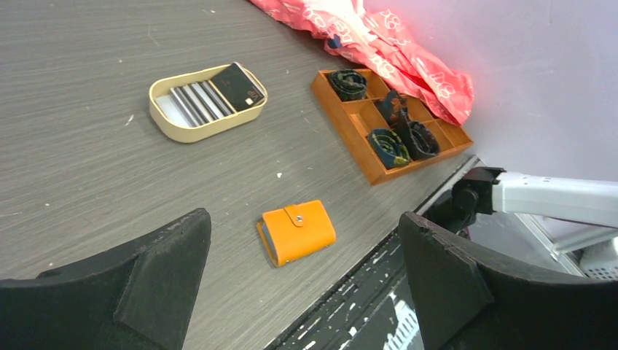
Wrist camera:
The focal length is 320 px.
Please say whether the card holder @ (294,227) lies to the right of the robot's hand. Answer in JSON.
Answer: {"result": false}
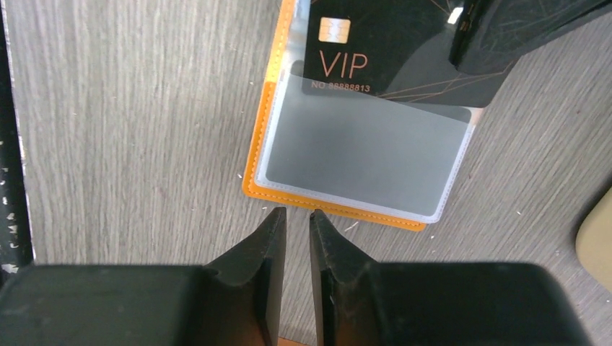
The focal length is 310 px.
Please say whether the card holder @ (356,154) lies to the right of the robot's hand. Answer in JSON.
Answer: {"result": true}
